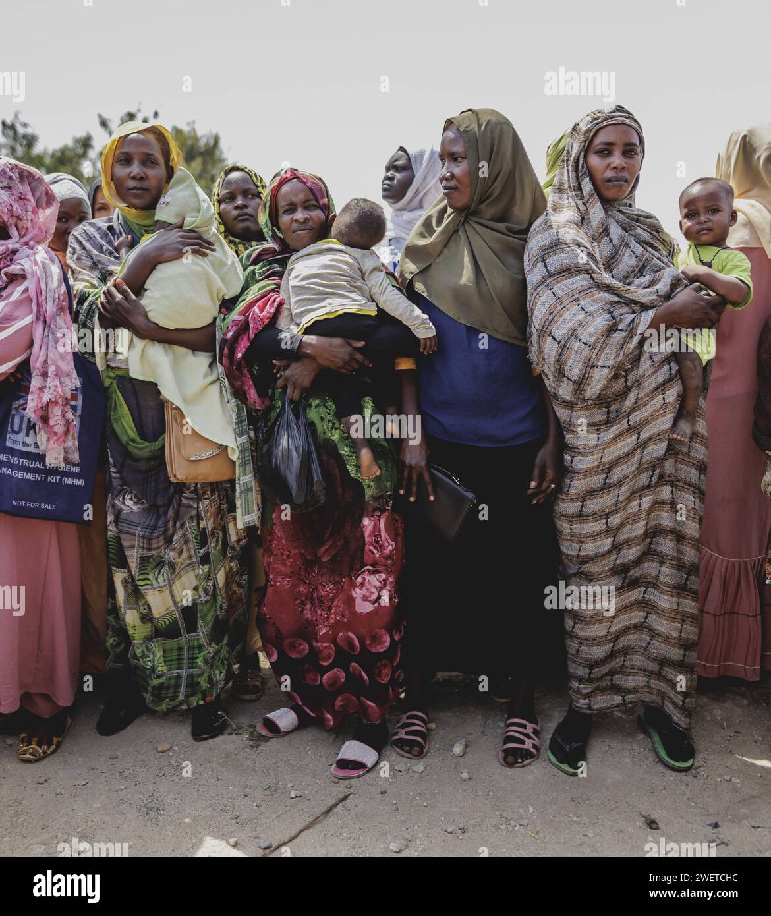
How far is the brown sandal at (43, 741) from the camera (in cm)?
287.7
